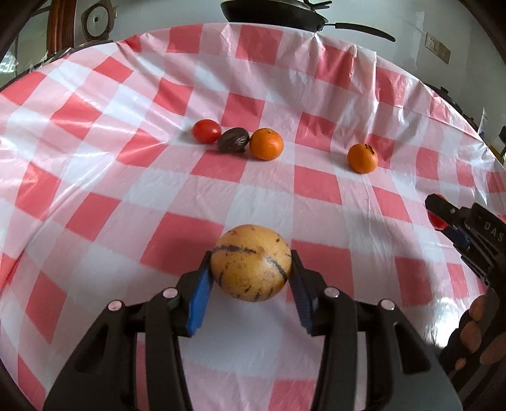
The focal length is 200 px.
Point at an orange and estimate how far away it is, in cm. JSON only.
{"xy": [266, 144], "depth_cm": 21.2}
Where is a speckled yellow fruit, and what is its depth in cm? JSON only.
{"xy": [250, 261], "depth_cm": 8.9}
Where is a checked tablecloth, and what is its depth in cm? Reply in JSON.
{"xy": [95, 177], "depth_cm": 17.8}
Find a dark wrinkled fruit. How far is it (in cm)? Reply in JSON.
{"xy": [233, 140], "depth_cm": 21.9}
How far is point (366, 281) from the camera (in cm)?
13.5
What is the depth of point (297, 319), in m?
0.11
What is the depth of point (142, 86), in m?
0.21
